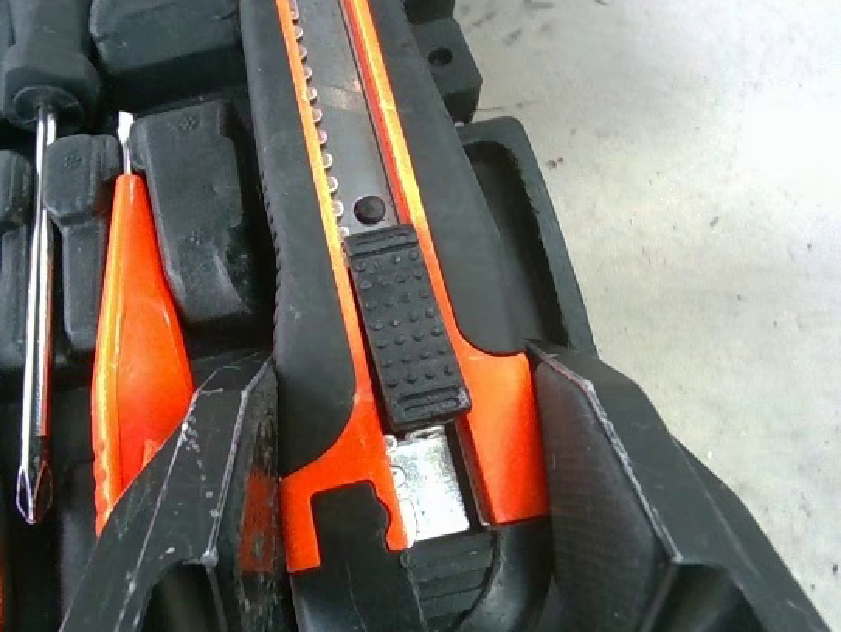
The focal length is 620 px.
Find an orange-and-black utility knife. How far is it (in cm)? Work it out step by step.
Position in the image: (360, 260)
Edge pixels: (275, 340), (513, 320)
Size in pixels = √((513 − 275)² + (340 − 320)²) = 239 px
Physical size ≈ 3.5 cm
Distance = focal length × physical size ÷ size in pixels = 620 × 3.5 ÷ 239 = 9.1 cm
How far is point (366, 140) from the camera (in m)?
0.101
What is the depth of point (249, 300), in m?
0.117
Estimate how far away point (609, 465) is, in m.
0.065
